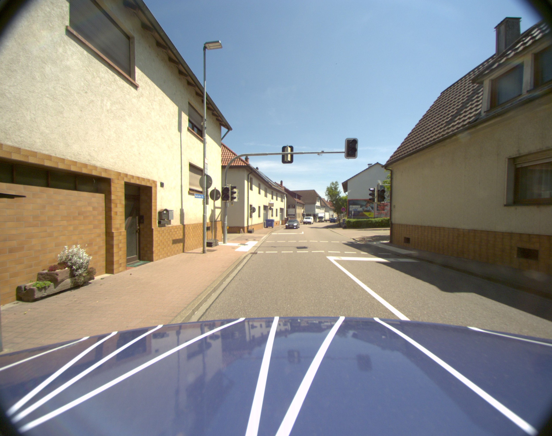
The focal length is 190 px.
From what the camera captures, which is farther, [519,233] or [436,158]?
[436,158]

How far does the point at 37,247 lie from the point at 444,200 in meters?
11.9

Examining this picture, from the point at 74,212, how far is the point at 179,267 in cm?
291

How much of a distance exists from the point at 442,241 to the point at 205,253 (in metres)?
9.85

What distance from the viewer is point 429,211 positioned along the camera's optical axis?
8517 millimetres

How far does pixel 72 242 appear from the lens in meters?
4.04

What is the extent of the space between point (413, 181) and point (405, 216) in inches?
71.1

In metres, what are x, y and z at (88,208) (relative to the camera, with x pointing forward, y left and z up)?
(4.36, 4.24, 0.26)

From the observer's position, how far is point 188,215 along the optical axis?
26.8 feet

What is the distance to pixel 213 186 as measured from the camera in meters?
10.8

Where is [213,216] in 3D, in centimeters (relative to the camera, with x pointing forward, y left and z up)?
(1085, 354, 21)

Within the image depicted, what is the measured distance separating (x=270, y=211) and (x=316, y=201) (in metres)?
44.8

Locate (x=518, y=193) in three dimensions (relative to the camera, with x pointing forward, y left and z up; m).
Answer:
(5.61, -6.98, 0.77)

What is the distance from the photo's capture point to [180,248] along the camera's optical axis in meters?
7.59

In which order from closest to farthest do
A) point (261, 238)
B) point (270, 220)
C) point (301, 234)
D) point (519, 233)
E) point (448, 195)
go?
point (519, 233) → point (448, 195) → point (261, 238) → point (301, 234) → point (270, 220)

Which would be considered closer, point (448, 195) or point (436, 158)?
point (448, 195)

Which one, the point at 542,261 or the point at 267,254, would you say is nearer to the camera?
the point at 542,261

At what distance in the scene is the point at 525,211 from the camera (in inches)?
207

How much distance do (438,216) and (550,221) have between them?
3314 millimetres

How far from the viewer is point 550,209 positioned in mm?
4756

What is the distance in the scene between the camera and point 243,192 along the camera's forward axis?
695 inches

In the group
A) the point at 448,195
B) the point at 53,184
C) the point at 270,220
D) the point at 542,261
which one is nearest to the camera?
the point at 53,184

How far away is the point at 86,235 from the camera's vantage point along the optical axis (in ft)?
14.2
